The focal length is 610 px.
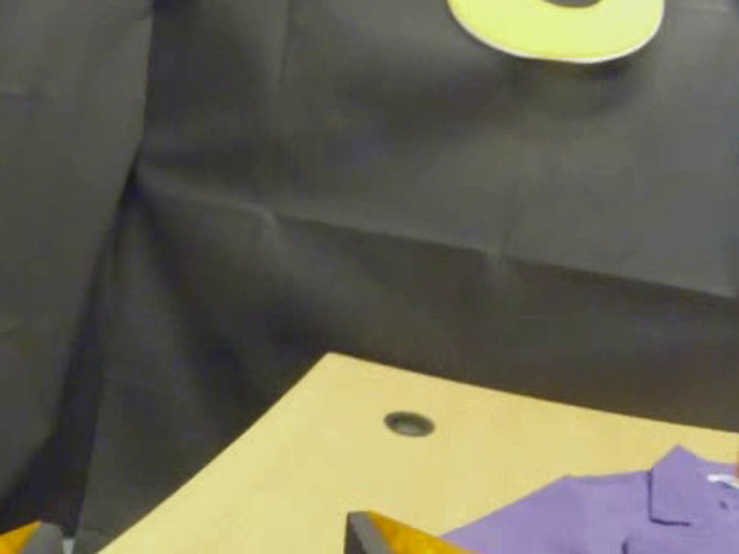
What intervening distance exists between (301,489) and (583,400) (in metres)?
0.438

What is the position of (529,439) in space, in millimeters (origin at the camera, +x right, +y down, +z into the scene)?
(176, 190, 597)

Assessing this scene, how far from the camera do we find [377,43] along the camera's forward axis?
0.778m

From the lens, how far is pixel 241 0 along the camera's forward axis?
0.838 metres

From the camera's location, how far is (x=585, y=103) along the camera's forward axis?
0.693 meters

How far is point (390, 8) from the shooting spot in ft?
2.508

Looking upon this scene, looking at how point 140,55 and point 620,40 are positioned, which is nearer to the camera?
point 620,40

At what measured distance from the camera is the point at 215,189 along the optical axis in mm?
888

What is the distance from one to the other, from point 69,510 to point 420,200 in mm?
889

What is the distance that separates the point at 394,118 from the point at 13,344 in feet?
2.124

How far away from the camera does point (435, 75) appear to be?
75.7 centimetres

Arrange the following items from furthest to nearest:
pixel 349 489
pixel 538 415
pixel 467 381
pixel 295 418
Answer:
1. pixel 467 381
2. pixel 538 415
3. pixel 295 418
4. pixel 349 489

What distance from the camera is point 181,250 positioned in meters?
0.923

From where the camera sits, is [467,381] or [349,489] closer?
[349,489]

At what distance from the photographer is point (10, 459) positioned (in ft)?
2.445

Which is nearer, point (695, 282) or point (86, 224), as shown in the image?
point (695, 282)

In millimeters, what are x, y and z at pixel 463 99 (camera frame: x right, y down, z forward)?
(133, -257, 747)

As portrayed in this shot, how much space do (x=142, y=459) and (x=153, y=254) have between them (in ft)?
1.500

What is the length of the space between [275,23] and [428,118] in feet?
0.973

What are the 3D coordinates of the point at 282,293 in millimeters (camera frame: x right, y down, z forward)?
(-127, 28, 873)

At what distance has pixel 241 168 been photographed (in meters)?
0.868

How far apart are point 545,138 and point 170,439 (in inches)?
32.69

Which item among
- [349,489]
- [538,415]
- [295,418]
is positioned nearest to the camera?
[349,489]
